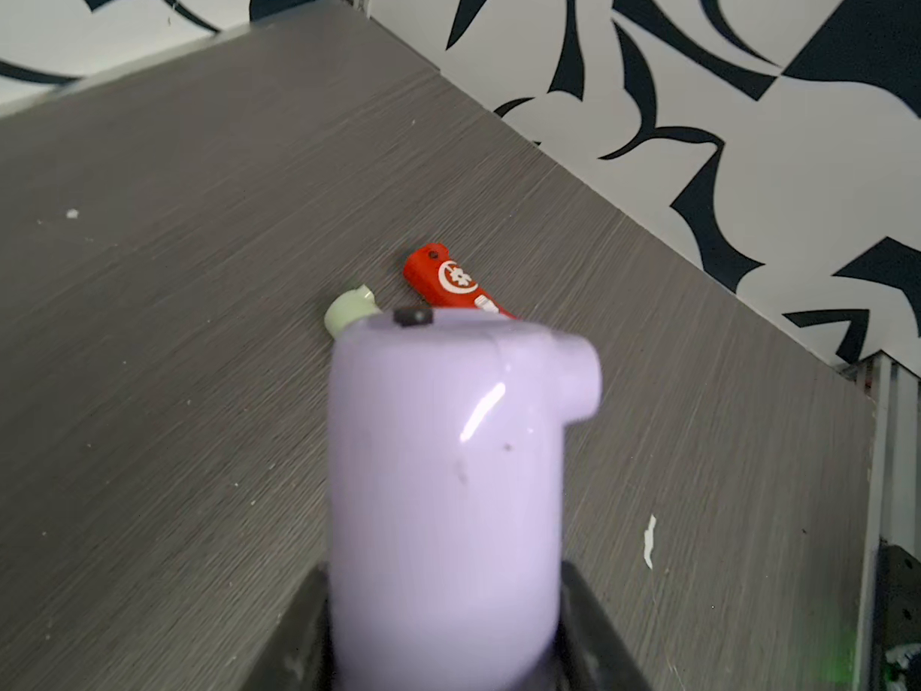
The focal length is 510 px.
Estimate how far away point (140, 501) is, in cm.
27.8
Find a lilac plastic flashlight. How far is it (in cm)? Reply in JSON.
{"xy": [457, 392], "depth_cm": 6.2}
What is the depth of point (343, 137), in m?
0.491
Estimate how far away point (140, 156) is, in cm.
40.8
